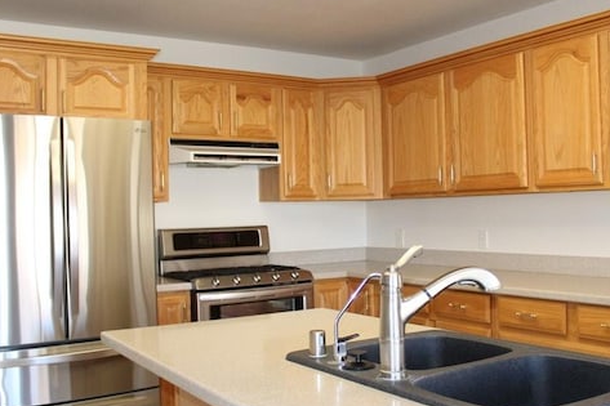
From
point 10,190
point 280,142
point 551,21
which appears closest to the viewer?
point 10,190

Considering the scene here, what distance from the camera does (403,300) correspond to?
1496 millimetres

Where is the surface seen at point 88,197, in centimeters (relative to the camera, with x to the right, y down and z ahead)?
(-108, -2, 342)

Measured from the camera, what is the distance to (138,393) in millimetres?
3556

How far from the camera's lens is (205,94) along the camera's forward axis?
14.2 feet

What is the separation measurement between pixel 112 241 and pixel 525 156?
7.31 ft

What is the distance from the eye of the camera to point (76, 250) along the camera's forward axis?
11.1 ft

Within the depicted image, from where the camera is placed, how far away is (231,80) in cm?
441

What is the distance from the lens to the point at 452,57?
13.2ft

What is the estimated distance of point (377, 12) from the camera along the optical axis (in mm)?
3980

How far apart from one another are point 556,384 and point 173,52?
362 centimetres

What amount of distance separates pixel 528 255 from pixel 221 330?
236 cm

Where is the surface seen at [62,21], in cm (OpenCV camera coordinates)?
(-144, -108, 409)

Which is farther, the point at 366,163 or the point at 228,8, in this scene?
the point at 366,163

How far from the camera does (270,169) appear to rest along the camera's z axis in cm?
472

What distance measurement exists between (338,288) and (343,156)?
0.92 m

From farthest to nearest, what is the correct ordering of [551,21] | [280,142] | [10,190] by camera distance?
[280,142], [551,21], [10,190]

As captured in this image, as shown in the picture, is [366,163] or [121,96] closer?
[121,96]

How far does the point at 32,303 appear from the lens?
10.7 feet

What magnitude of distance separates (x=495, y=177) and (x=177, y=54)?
226 cm

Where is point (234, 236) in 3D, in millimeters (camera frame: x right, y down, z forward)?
(-483, 230, 4622)

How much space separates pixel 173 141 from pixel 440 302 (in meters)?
1.89

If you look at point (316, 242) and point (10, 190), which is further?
point (316, 242)
